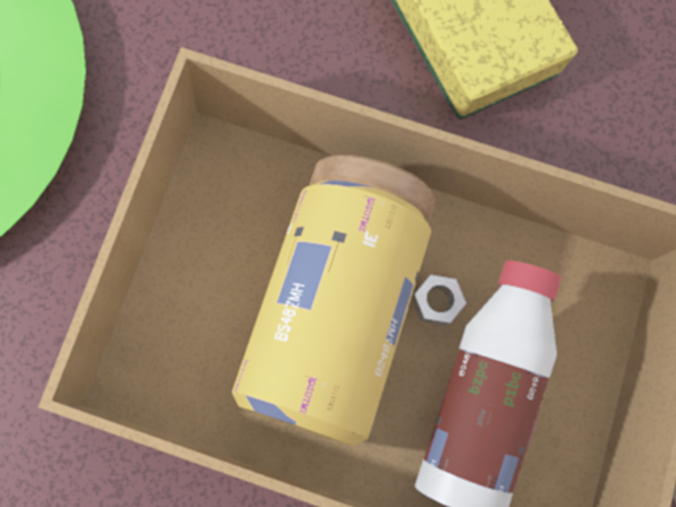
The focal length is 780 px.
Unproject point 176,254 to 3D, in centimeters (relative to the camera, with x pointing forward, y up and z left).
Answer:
(46.1, 0.0, 9.7)

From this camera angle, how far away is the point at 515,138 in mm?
502

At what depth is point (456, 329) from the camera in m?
0.467

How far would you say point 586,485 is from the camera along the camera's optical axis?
454mm

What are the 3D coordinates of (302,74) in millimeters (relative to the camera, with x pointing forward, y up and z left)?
(498, 114, 23)

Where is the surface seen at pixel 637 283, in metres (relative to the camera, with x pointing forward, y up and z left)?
(0.484, -0.018, -0.177)

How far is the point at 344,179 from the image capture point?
41.2cm

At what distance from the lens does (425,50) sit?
0.498 m

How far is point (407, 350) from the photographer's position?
0.461 metres

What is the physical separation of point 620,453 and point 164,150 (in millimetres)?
301

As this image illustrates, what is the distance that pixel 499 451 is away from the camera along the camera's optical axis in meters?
0.399

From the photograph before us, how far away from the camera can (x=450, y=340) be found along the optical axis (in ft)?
1.526

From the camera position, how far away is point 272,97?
1.405 feet
